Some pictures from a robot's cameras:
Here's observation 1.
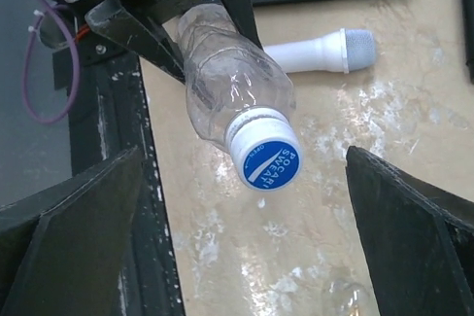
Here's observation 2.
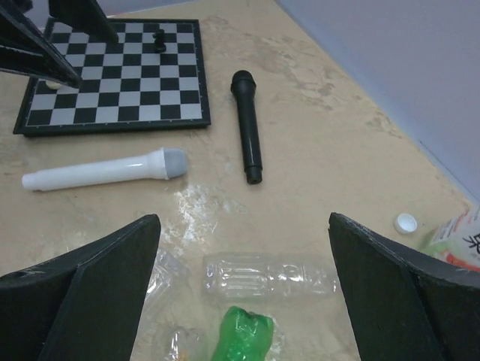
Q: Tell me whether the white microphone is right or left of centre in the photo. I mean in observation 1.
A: right
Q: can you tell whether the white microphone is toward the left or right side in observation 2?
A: left
